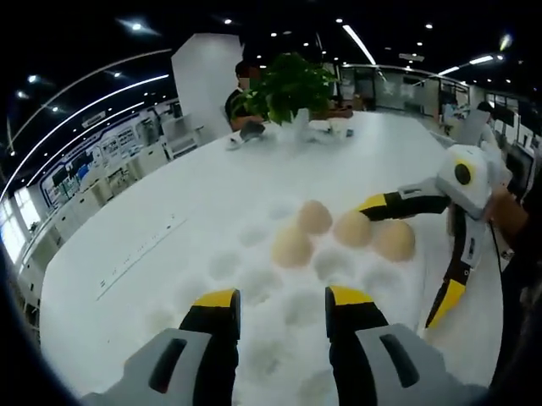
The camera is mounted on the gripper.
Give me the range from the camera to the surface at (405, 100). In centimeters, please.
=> roughly 393.9 centimeters
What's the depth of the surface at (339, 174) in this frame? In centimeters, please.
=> roughly 38.2 centimeters
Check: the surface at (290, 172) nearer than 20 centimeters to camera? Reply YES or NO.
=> NO
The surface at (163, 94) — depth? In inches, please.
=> roughly 143.9 inches
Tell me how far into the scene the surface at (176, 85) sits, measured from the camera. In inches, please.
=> roughly 104.6 inches
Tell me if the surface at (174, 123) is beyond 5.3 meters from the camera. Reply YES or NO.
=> NO
